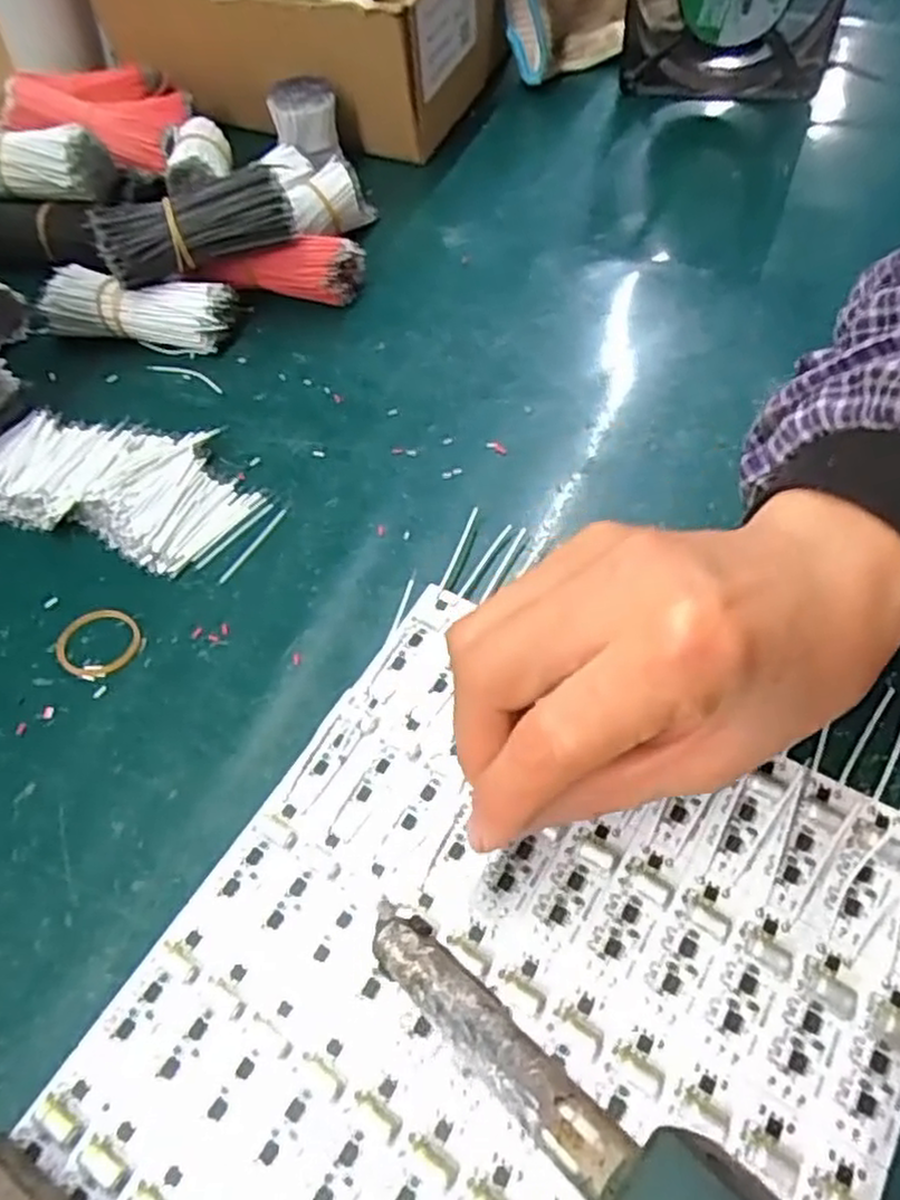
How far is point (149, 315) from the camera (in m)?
0.391
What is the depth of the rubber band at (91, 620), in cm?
30.7
